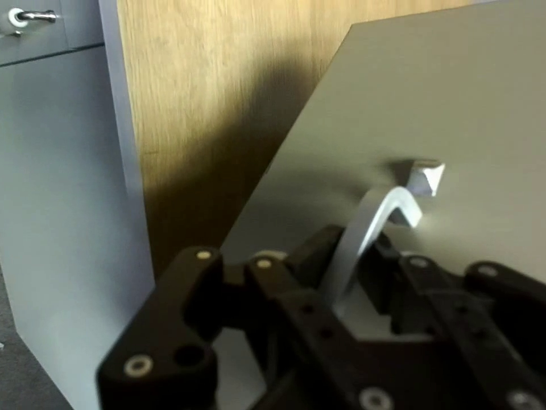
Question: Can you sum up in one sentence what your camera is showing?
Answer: My black gripper is at a curved metal handle on a flat grey panel, with a wood-grain surface behind it and another grey panel on the left.

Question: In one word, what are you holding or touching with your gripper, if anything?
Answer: Handle

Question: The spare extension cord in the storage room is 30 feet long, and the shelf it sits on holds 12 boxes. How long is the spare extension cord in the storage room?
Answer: 30 feet

Question: Please tell me the depth of the metal drawer handle near <363, 237> as seen from the camera. Give it in centimetres. Answer in JSON.
Answer: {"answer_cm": 14.2}

